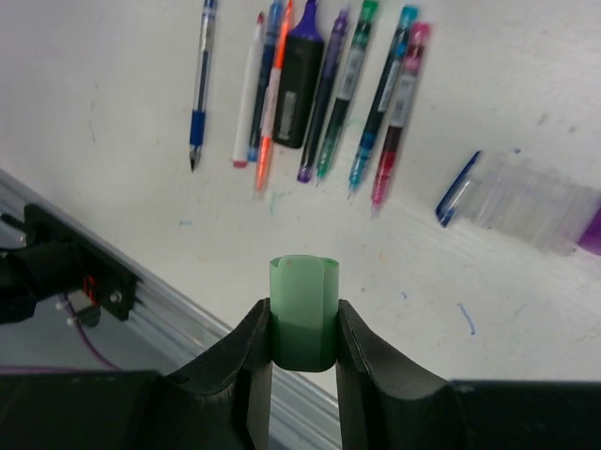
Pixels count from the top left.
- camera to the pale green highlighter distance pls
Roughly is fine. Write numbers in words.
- twelve centimetres
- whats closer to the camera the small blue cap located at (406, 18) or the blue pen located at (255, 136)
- the small blue cap
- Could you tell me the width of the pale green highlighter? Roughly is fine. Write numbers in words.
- two centimetres
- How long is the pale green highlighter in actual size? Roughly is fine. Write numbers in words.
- four centimetres
